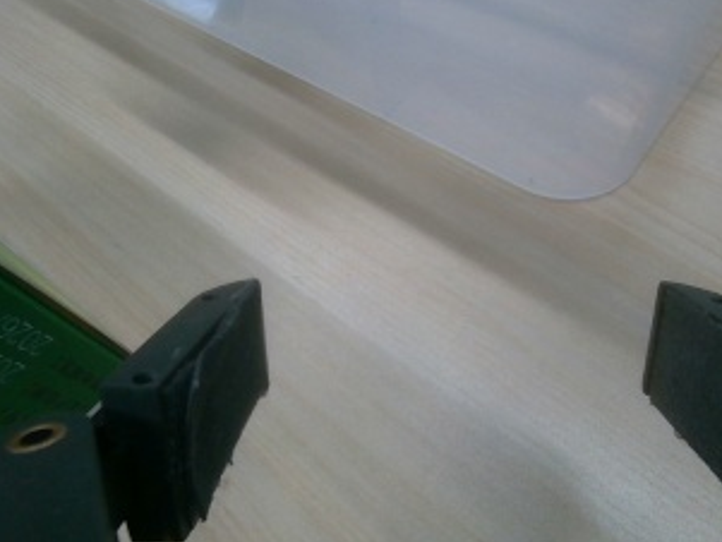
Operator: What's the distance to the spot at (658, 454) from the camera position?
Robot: Its depth is about 5.2 inches.
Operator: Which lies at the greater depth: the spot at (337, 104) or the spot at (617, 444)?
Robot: My answer is the spot at (337, 104).
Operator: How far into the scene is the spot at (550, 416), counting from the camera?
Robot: It's 5.6 inches away.
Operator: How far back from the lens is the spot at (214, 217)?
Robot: 7.7 inches.
